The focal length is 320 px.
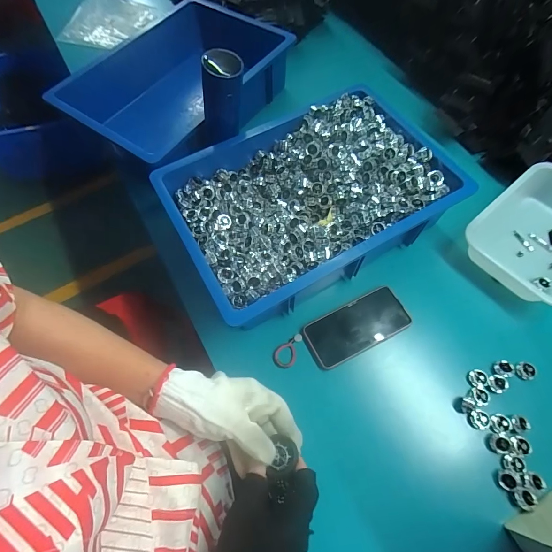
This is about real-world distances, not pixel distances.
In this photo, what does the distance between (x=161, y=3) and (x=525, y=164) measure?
1134 mm

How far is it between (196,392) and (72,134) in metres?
1.71

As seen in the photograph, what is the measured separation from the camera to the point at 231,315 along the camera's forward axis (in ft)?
1.43

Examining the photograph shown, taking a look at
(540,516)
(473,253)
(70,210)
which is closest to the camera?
(540,516)

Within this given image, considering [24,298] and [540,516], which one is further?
[540,516]

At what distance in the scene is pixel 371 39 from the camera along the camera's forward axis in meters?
0.98

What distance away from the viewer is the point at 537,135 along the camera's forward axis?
640mm

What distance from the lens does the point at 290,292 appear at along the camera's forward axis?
1.487 ft

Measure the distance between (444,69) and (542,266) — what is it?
529mm

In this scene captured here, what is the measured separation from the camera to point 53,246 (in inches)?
76.00

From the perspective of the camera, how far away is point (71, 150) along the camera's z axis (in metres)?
1.61

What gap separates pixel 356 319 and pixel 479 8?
0.74 metres

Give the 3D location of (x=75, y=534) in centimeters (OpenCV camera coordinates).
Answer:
(-10.6, 13.6, 17.0)

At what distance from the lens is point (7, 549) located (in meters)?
0.15

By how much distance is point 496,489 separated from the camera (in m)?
0.45

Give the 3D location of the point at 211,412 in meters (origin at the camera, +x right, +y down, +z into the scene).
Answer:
(-0.061, 0.131, 0.309)

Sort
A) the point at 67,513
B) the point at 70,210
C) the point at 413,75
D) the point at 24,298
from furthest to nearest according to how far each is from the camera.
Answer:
the point at 70,210 > the point at 413,75 > the point at 24,298 > the point at 67,513

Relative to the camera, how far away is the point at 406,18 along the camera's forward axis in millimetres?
880

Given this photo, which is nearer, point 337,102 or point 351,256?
point 351,256

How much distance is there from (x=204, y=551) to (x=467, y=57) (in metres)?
1.02

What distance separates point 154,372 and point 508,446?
0.49 metres

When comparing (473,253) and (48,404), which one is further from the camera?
(473,253)

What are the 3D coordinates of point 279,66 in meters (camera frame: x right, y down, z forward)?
(0.009, -0.506, 0.781)
